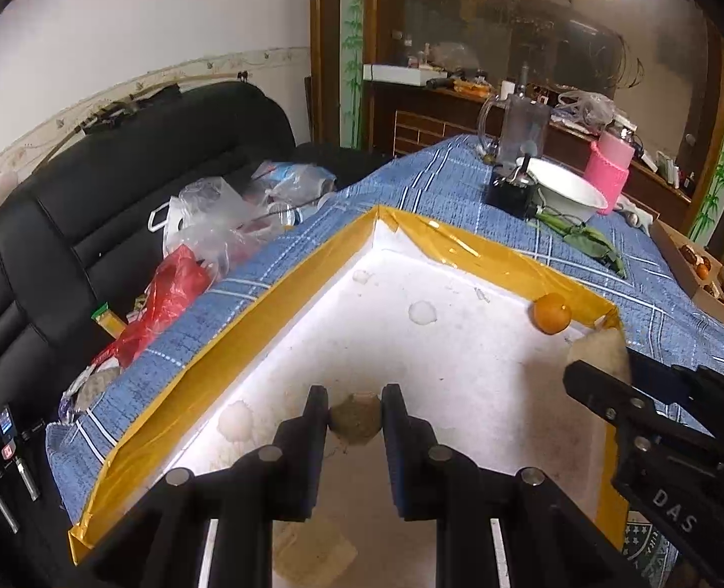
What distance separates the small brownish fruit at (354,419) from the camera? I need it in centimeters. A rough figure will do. Approximately 10 centimeters
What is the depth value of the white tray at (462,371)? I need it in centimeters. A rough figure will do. Approximately 19 centimeters
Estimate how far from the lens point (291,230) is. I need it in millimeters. Approximately 289 millimeters
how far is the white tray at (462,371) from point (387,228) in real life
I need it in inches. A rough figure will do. Approximately 5 inches
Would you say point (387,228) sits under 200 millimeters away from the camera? No
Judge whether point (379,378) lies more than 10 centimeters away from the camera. Yes
